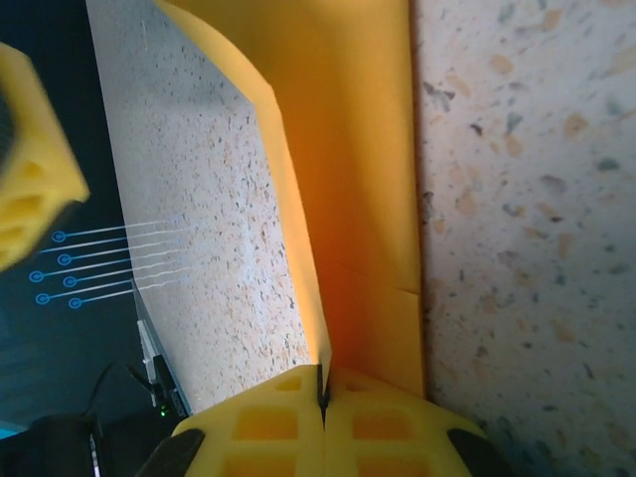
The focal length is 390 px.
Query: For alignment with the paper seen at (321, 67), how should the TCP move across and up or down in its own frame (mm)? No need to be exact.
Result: Left 1mm, then up 69mm
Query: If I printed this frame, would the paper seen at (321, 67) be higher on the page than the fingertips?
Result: Yes
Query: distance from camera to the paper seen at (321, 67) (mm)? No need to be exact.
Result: Approximately 74mm
